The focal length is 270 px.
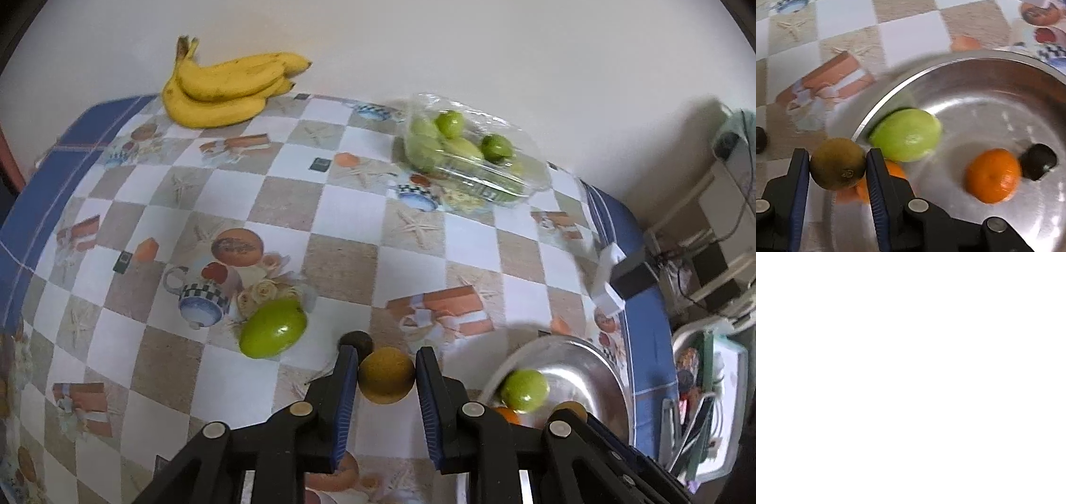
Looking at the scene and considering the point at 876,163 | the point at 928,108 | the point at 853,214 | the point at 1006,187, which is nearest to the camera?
the point at 876,163

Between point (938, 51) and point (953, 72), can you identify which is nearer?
point (953, 72)

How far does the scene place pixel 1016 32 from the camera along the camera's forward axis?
0.238 m

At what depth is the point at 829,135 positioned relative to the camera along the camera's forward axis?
0.229 metres

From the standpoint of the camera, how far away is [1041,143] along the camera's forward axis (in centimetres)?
19.4

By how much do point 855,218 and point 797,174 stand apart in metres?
0.118

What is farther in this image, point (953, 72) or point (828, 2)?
point (828, 2)

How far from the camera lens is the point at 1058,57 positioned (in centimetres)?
22.6

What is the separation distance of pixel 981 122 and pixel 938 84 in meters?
0.049

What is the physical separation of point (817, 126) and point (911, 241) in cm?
18.5

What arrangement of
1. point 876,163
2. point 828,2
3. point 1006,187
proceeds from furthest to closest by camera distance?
point 828,2, point 1006,187, point 876,163

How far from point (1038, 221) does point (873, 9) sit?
260 millimetres

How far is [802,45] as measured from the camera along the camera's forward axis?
25.8 centimetres

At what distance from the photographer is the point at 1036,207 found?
0.196 metres

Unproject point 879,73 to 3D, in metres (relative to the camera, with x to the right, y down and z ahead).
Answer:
(-0.029, -0.049, 0.240)

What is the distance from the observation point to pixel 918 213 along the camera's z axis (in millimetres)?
78

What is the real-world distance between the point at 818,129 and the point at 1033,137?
19.2cm

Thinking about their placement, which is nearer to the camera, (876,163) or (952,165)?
(876,163)

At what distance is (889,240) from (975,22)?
0.231 meters

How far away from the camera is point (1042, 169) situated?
185 mm

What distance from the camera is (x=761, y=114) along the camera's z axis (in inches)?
9.49

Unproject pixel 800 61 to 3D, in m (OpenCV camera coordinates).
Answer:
(-0.114, -0.066, 0.252)

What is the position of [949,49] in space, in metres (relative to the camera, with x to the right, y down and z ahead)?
(0.038, -0.070, 0.240)
